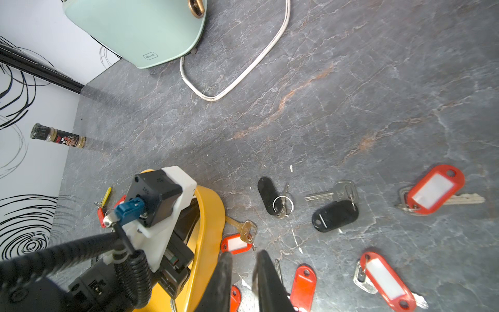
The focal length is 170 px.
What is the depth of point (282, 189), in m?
0.227
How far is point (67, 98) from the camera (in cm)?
68.1
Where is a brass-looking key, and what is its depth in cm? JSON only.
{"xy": [247, 228], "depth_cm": 23.8}
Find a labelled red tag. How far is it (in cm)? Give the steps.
Pixel: (388, 284)
Opposite edges: (377, 290), (397, 275)
Apparent size = sqrt((397 - 377)^2 + (290 - 275)^2) = 25 px
Physical size ≈ 2.2 cm
Distance = focal length * physical size / apparent size = 170 * 2.2 / 25 = 15.0 cm
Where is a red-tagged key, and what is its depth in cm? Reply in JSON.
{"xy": [442, 182], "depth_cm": 15.7}
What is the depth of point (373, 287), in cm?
16.6
